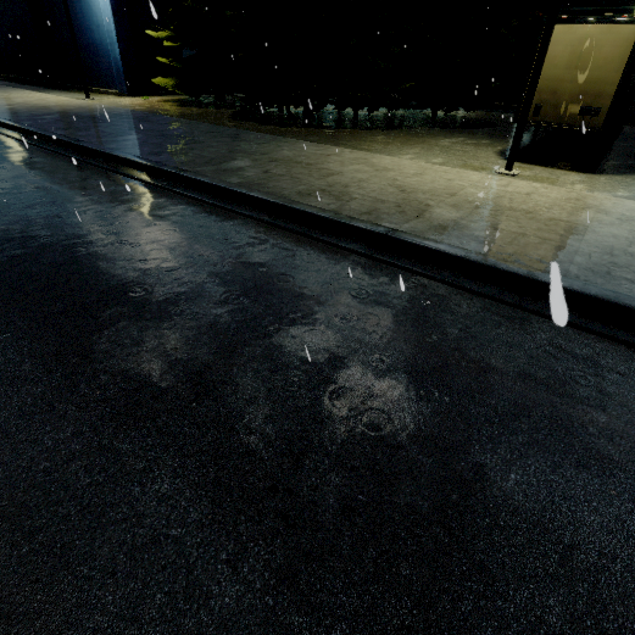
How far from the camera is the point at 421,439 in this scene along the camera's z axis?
126 inches

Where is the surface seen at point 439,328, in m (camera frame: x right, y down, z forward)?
(1.40, 0.12, 4.48)

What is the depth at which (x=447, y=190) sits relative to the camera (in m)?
8.26

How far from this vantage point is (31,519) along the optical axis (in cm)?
256

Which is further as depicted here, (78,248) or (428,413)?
(78,248)

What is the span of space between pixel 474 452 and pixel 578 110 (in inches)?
444

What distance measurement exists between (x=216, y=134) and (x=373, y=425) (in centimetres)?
1245

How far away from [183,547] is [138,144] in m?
11.6

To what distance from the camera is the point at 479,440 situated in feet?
10.5

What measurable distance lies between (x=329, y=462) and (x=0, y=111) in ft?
65.9

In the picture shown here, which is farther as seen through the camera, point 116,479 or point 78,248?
point 78,248

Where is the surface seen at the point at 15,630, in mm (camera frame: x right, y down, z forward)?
(-1570, 1623, 2099)

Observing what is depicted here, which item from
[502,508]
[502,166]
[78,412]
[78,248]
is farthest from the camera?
[502,166]

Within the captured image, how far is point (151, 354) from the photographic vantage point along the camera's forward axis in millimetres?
3935

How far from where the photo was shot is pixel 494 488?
113 inches

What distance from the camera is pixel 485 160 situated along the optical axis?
11769 millimetres

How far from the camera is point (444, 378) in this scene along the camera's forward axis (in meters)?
3.80

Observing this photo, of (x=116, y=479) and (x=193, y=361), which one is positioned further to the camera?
(x=193, y=361)

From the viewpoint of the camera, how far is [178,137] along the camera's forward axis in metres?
12.2

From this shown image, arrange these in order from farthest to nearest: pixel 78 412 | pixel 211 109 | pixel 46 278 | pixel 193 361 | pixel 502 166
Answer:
pixel 211 109, pixel 502 166, pixel 46 278, pixel 193 361, pixel 78 412

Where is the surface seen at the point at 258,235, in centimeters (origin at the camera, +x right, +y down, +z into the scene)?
(-98, -139, 652)

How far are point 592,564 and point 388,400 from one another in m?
1.70

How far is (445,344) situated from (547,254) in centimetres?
274
